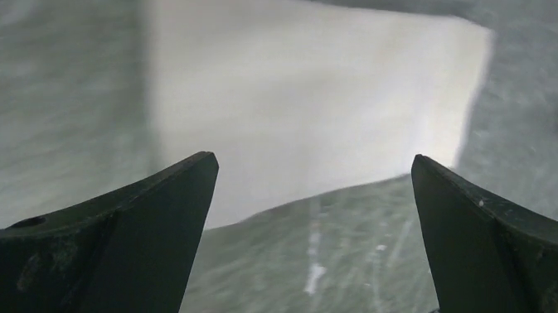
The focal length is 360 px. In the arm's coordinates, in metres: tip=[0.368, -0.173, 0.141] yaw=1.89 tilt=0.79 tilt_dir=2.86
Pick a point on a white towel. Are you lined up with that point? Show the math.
White towel: pixel (317, 90)
Going straight down, the gripper lands at: (228, 100)
Error right in the picture ~ 0.073 m
Error up in the picture ~ 0.002 m
Picture right, in the arm's axes = (cos(yaw), sin(yaw)) = (cos(1.89), sin(1.89)) = (-0.314, 0.949)
Picture up, in the arm's axes = (-sin(yaw), cos(yaw)) = (-0.949, -0.314)
Move = error right * picture right + error up * picture up = 0.073 * (-0.314, 0.949) + 0.002 * (-0.949, -0.314) = (-0.025, 0.069) m
Goal = tip + move = (0.368, -0.173) + (-0.025, 0.069) = (0.343, -0.104) m
Length of the move = sqrt((-0.025)**2 + 0.069**2) = 0.073 m
Lined up (within 0.02 m)? 0.073 >= 0.02, so no
